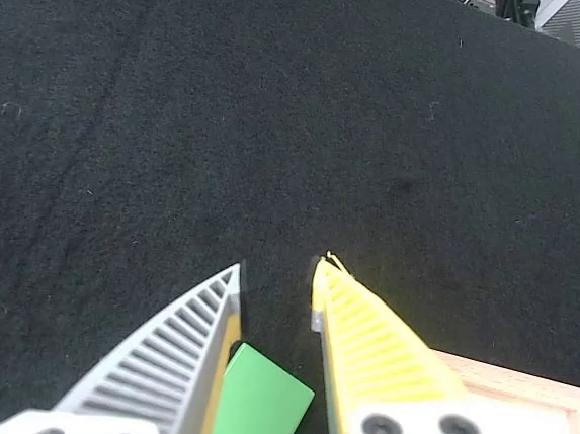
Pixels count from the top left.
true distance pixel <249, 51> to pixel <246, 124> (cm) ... 5.1
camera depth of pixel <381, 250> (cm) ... 22.9
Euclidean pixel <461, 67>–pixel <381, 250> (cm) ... 15.0
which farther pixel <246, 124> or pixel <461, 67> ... pixel <461, 67>
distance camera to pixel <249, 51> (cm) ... 26.0
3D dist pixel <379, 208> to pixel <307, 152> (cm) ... 4.7
